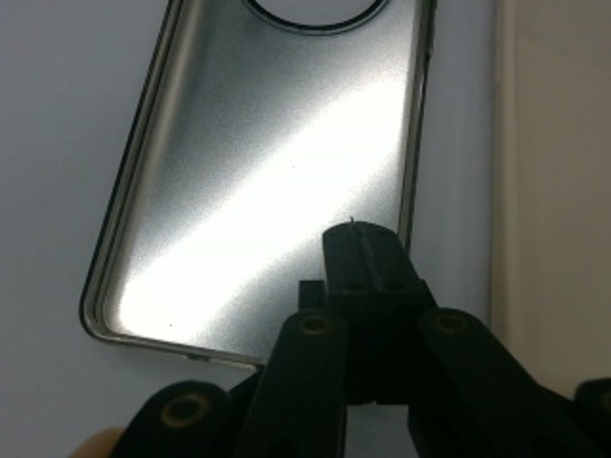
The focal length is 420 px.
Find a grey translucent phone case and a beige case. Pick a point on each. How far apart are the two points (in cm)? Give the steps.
Grey translucent phone case: at (273, 142), depth ≈ 12.5 cm
Beige case: at (610, 292), depth ≈ 11.5 cm
Offset in the image plane ≈ 10.5 cm
Depth offset = 12.5 − 11.5 = 1.0 cm
Distance = √(offset in the image plane² + depth offset²) = √(10.5² + 1.0²) = 10.5 cm
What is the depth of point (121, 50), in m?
0.132
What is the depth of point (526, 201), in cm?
12.1
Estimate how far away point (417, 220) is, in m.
0.120
